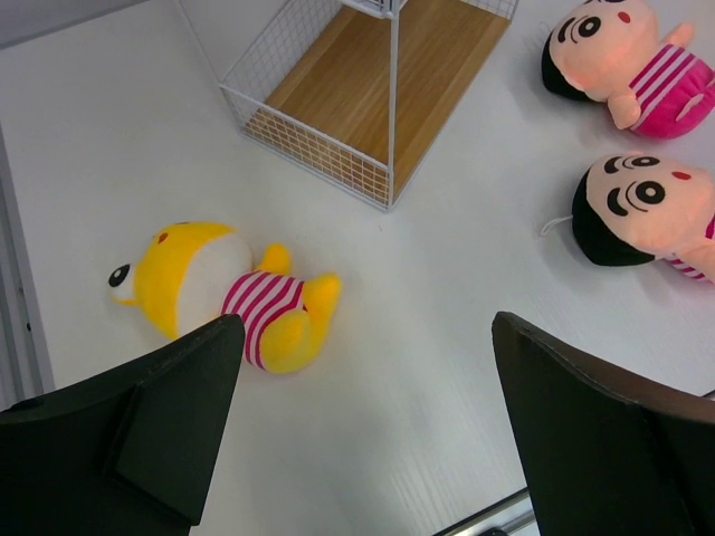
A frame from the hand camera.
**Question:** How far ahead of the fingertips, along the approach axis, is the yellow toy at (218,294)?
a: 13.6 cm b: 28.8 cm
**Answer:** a

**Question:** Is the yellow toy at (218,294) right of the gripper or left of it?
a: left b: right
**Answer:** a

